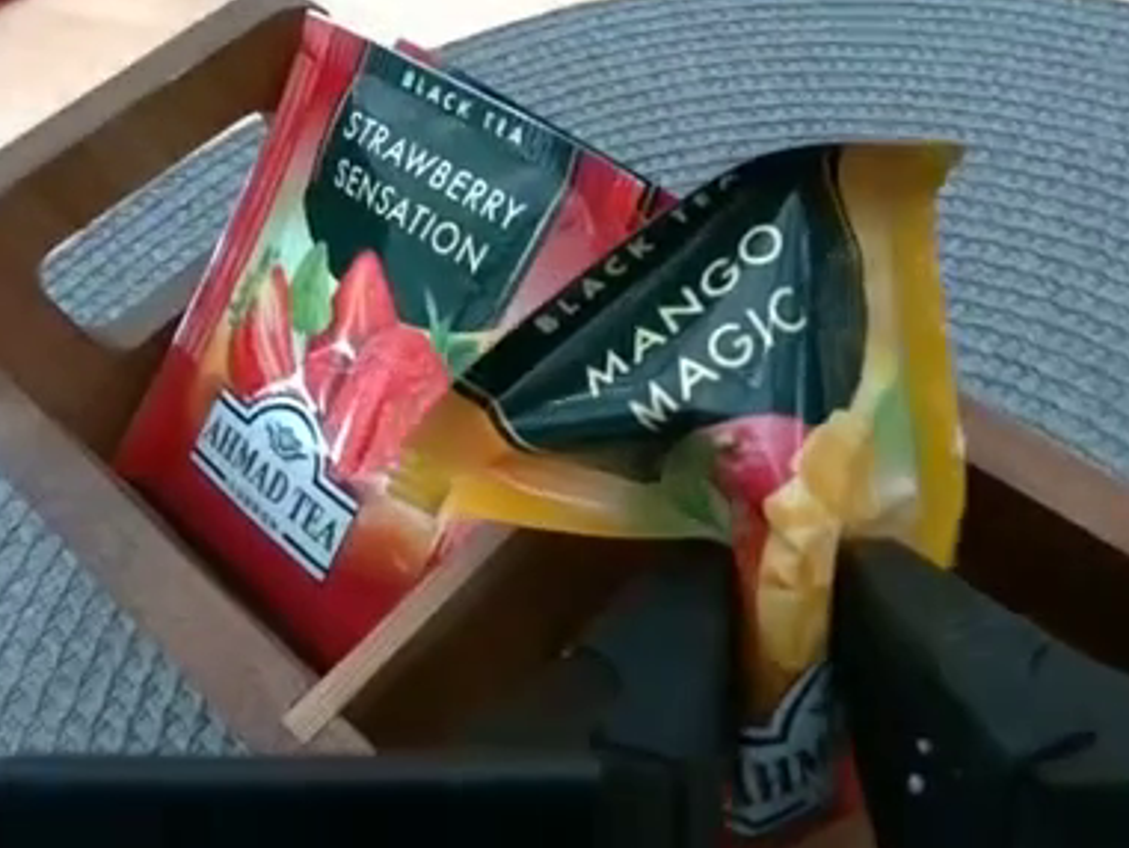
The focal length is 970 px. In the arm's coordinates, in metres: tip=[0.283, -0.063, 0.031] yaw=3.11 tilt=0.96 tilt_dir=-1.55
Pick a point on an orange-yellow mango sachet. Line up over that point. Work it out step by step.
Orange-yellow mango sachet: pixel (757, 375)
Going straight down, the gripper lands at: (784, 559)
Offset right in the image ≈ -0.002 m
Offset up in the image ≈ 0.006 m
Image right, in the arm's axes = (cos(yaw), sin(yaw)) = (cos(3.11), sin(3.11)) = (-1.000, 0.032)
Image up, in the arm's axes = (-sin(yaw), cos(yaw)) = (-0.032, -1.000)
Move = offset right × image right + offset up × image up = -0.002 × (-1.000, 0.032) + 0.006 × (-0.032, -1.000) = (0.002, -0.006) m
Goal = tip + move = (0.283, -0.063) + (0.002, -0.006) = (0.285, -0.069) m
Distance to move = √(0.002² + (-0.006)²) = 0.006 m
Lined up already (within 0.02 m)? 0.006 < 0.02, so yes
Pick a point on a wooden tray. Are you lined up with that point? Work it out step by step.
Wooden tray: pixel (48, 229)
Going straight down, the gripper lands at: (784, 559)
Offset right in the image ≈ -0.093 m
Offset up in the image ≈ 0.041 m
Image right, in the arm's axes = (cos(yaw), sin(yaw)) = (cos(3.11), sin(3.11)) = (-1.000, 0.032)
Image up, in the arm's axes = (-sin(yaw), cos(yaw)) = (-0.032, -1.000)
Move = offset right × image right + offset up × image up = -0.093 × (-1.000, 0.032) + 0.041 × (-0.032, -1.000) = (0.092, -0.044) m
Goal = tip + move = (0.283, -0.063) + (0.092, -0.044) = (0.375, -0.107) m
Distance to move = √(0.092² + (-0.044)²) = 0.102 m
Lined up (within 0.02 m)? 0.102 ≥ 0.02, so no
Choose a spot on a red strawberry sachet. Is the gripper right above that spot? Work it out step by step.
Red strawberry sachet: pixel (345, 300)
Going straight down, the gripper lands at: (784, 559)
Offset right in the image ≈ -0.054 m
Offset up in the image ≈ 0.032 m
Image right, in the arm's axes = (cos(yaw), sin(yaw)) = (cos(3.11), sin(3.11)) = (-1.000, 0.032)
Image up, in the arm's axes = (-sin(yaw), cos(yaw)) = (-0.032, -1.000)
Move = offset right × image right + offset up × image up = -0.054 × (-1.000, 0.032) + 0.032 × (-0.032, -1.000) = (0.053, -0.034) m
Goal = tip + move = (0.283, -0.063) + (0.053, -0.034) = (0.336, -0.097) m
Distance to move = √(0.053² + (-0.034)²) = 0.063 m
Lined up (within 0.02 m)? 0.063 ≥ 0.02, so no
